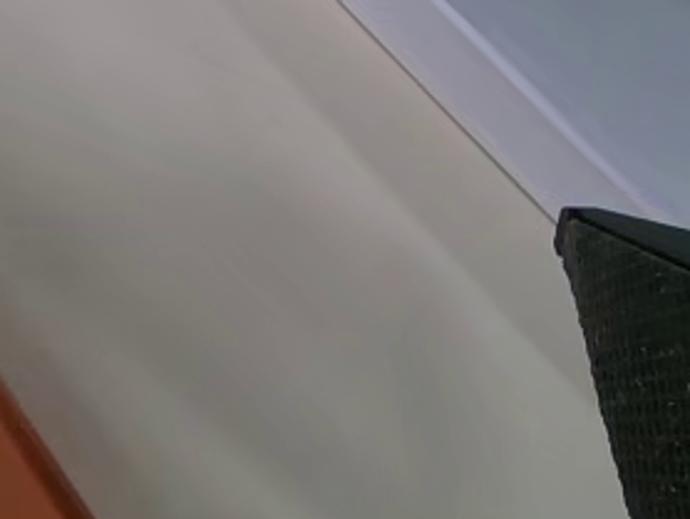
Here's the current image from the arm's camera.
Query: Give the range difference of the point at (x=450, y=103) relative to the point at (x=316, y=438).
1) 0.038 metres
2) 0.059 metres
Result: 1
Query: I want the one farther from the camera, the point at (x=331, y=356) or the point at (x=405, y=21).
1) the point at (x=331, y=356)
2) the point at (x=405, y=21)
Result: 2
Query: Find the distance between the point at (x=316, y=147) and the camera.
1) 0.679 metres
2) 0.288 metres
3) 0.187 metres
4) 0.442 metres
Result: 3
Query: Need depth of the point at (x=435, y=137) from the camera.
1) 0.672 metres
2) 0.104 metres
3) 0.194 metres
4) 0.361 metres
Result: 3
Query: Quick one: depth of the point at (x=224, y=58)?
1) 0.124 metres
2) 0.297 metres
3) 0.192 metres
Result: 3
